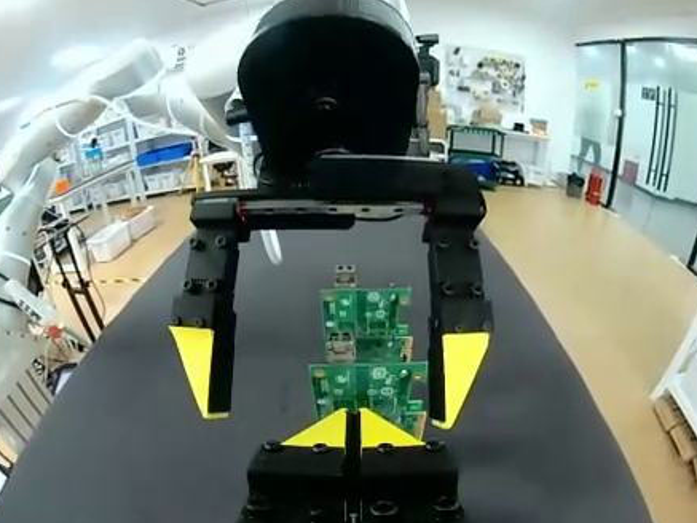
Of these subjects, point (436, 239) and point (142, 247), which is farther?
point (142, 247)

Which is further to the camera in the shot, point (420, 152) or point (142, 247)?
point (142, 247)

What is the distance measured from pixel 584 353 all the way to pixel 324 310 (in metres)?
1.59

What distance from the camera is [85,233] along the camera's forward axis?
3.15 meters

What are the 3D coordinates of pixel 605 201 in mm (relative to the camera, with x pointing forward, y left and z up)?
(3377, -3266, 860)

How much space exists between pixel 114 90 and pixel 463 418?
2.406ft

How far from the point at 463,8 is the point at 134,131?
4859mm

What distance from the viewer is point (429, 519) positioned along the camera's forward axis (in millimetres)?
56

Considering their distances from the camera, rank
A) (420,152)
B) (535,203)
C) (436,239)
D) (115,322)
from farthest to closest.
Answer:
(535,203) > (420,152) > (115,322) > (436,239)

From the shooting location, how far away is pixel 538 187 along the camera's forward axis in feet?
12.73

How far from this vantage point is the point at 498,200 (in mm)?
3311

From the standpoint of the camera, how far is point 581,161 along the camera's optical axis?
3.81m

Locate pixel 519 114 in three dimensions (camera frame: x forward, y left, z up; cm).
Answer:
(382.3, -224.5, 204.8)

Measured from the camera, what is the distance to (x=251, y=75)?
4.14 inches

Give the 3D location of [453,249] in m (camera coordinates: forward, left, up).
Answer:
(0.137, -0.044, 0.005)

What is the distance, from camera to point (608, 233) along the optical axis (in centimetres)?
256.9

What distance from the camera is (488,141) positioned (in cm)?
388.0

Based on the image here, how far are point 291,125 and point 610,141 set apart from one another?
4781 millimetres

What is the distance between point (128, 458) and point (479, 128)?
4317 millimetres

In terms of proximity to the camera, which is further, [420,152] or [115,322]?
[420,152]

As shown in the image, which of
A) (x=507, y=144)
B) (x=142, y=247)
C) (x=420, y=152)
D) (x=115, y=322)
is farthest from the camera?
(x=507, y=144)

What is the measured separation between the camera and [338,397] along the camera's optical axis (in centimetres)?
18.7

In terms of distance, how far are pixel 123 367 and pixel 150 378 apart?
60 millimetres
